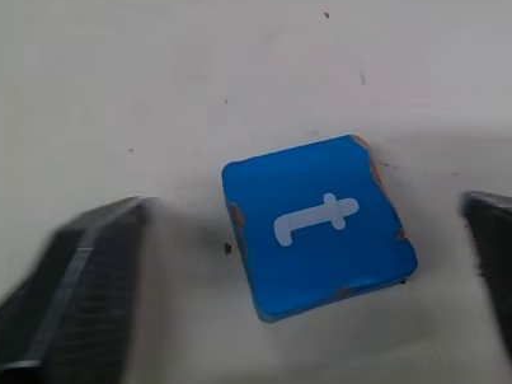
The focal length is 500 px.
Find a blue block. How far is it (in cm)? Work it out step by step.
Location: (323, 240)
Edge pixels: (239, 245), (390, 202)
Span in the image = sqrt((390 - 239)**2 + (245 - 202)**2) = 157 px
Real span ~ 3.2 cm
Depth = focal length * real span / span in the image = 500 * 3.2 / 157 = 10.2 cm
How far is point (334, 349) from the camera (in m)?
0.101
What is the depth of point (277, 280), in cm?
9.4
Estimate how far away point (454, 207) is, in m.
0.114
